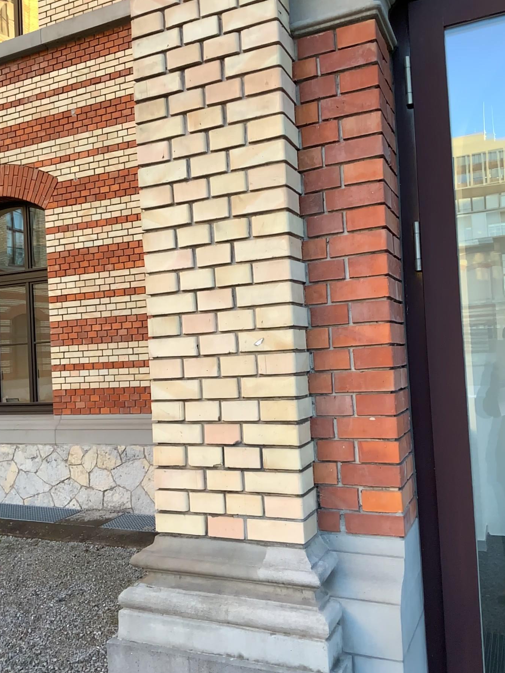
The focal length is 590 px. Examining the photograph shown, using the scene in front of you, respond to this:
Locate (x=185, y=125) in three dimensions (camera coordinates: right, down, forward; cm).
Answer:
(-21, -67, 188)

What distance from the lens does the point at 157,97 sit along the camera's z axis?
75.4 inches

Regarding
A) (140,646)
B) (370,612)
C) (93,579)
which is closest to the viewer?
(370,612)

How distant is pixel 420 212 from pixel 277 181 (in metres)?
0.51

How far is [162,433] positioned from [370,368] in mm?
684

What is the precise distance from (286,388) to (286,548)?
46 cm

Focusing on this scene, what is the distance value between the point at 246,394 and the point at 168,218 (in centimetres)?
62

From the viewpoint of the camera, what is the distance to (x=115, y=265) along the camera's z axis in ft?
6.58

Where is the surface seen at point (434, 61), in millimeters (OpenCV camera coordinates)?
(596, -902, 1935)

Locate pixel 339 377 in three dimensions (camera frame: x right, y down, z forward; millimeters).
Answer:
(264, 125, 1804)

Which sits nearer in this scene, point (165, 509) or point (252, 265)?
point (252, 265)

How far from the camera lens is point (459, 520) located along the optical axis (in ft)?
6.25

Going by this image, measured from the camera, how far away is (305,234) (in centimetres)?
186

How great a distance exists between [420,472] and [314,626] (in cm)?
59

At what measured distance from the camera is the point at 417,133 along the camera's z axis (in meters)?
1.93

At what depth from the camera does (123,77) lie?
6.45 ft

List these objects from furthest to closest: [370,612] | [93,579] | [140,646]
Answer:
[93,579], [140,646], [370,612]

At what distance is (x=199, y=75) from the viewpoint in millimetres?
1855

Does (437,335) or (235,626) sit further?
(437,335)

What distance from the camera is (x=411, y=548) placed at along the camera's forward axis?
1740 mm

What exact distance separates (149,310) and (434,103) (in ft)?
3.75

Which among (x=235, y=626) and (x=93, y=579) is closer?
(x=235, y=626)

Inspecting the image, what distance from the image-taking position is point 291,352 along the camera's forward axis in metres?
1.79
